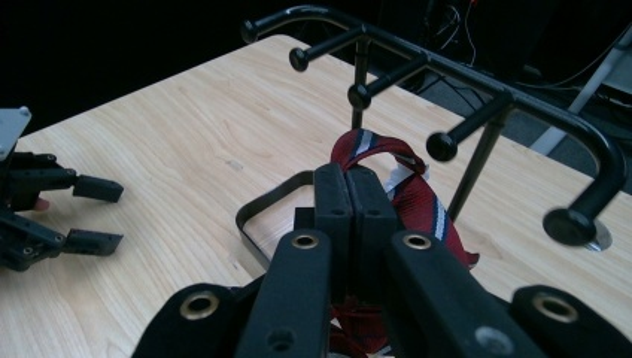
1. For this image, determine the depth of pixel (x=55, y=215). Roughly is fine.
33 centimetres
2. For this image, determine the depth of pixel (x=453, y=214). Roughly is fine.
21 centimetres
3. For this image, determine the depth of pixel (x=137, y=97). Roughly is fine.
47 centimetres
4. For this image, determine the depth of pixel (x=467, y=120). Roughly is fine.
13 centimetres
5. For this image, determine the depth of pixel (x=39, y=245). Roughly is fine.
25 centimetres
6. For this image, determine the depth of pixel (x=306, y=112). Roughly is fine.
45 centimetres
